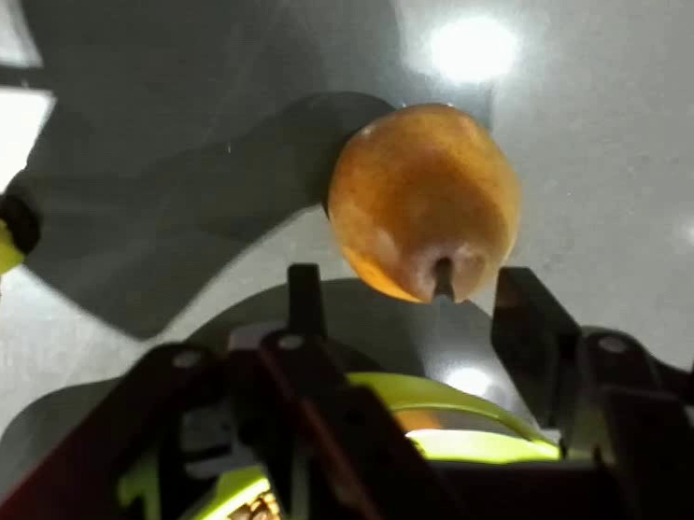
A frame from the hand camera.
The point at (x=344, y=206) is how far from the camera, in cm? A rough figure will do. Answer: 22 centimetres.
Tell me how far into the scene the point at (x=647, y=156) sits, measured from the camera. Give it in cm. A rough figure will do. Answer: 31 centimetres.
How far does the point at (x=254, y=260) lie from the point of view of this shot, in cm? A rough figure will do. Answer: 26 centimetres.
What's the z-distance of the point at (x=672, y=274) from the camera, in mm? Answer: 339 millimetres.
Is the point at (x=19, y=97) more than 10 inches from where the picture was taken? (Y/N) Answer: N.
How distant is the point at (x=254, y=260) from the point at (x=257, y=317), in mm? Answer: 24 millimetres.
